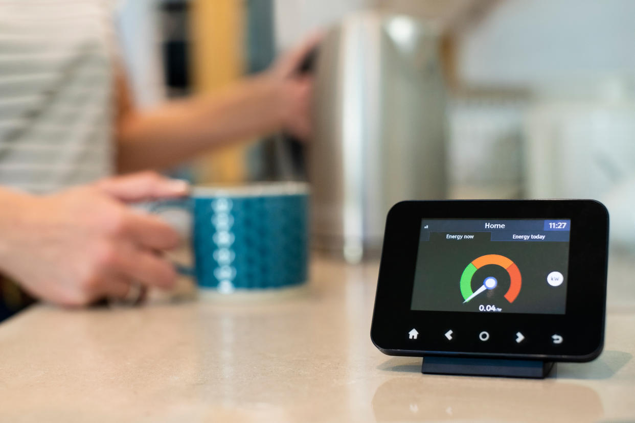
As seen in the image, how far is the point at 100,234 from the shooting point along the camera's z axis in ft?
1.87

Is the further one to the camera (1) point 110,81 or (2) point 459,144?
(2) point 459,144

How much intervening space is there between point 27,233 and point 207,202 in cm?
17

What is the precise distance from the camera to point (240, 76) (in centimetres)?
300

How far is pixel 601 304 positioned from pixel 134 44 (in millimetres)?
3016

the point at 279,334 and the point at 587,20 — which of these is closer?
the point at 279,334

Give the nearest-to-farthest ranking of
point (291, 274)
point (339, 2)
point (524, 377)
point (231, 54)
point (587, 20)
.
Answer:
point (524, 377), point (291, 274), point (587, 20), point (339, 2), point (231, 54)

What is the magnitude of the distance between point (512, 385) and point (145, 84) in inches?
117

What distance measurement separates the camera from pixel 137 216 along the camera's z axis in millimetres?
582

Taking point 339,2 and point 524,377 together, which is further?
point 339,2

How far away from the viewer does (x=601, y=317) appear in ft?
1.03

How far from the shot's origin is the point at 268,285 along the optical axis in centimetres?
59

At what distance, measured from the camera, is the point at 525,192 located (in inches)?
31.9

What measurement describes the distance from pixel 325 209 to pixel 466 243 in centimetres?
47

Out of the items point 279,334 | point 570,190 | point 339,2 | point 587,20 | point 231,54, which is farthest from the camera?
point 231,54

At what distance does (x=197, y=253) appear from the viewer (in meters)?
0.60

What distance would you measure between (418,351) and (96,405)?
166 millimetres

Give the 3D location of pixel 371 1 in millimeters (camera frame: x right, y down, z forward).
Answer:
(106, -410, 1228)

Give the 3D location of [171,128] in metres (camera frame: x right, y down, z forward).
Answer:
(-0.26, -0.14, 1.10)

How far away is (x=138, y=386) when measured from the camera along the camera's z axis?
0.34 meters

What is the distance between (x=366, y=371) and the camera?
0.35 m

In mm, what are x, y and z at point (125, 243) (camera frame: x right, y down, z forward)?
(-177, 30, 579)

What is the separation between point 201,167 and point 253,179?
25.4 inches
